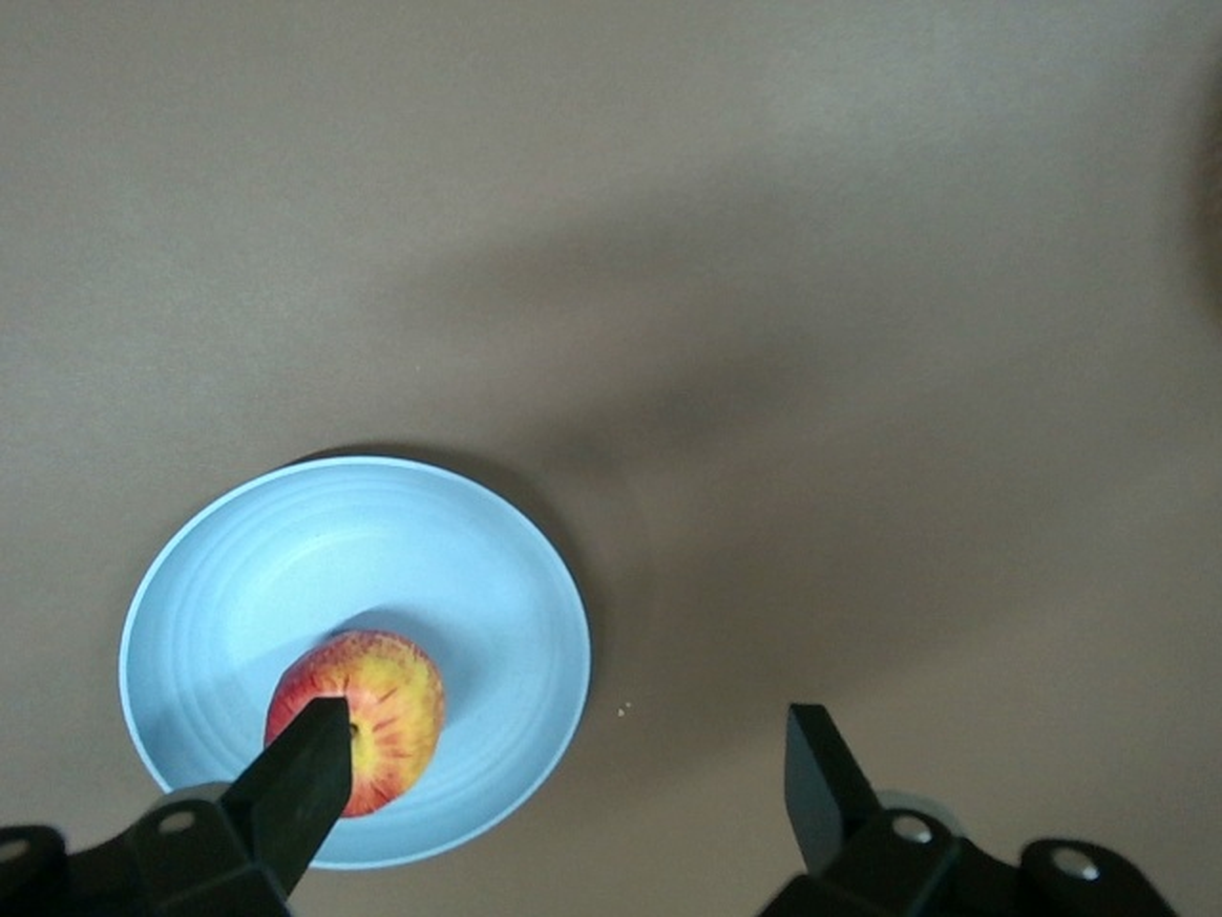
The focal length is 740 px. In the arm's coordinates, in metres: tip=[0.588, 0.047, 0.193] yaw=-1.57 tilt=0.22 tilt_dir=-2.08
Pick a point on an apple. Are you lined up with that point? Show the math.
Apple: pixel (388, 679)
Going straight down, the gripper lands at: (520, 534)
Gap right in the picture ~ -0.057 m
Gap up in the picture ~ -0.045 m
Picture right, in the arm's axes = (cos(yaw), sin(yaw)) = (cos(-1.57), sin(-1.57)) = (0.001, -1.000)
Picture up, in the arm's axes = (-sin(yaw), cos(yaw)) = (1.000, 0.001)
Move = gap right * picture right + gap up * picture up = -0.057 * (0.001, -1.000) + (-0.045) * (1.000, 0.001) = (-0.045, 0.057) m
New position = tip + move = (0.588, 0.047) + (-0.045, 0.057) = (0.543, 0.104) m
Length of the move = sqrt((-0.045)**2 + 0.057**2) = 0.073 m
Lined up (within 0.02 m)? 0.073 >= 0.02, so no
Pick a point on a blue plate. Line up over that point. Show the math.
Blue plate: pixel (329, 545)
Going straight down, the gripper lands at: (520, 534)
Gap right in the picture ~ -0.085 m
Gap up in the picture ~ -0.003 m
Picture right, in the arm's axes = (cos(yaw), sin(yaw)) = (cos(-1.57), sin(-1.57)) = (0.001, -1.000)
Picture up, in the arm's axes = (-sin(yaw), cos(yaw)) = (1.000, 0.001)
Move = gap right * picture right + gap up * picture up = -0.085 * (0.001, -1.000) + (-0.003) * (1.000, 0.001) = (-0.003, 0.085) m
New position = tip + move = (0.588, 0.047) + (-0.003, 0.085) = (0.585, 0.132) m
Length of the move = sqrt((-0.003)**2 + 0.085**2) = 0.085 m
Lined up to begin with (within 0.02 m)? 0.085 >= 0.02, so no
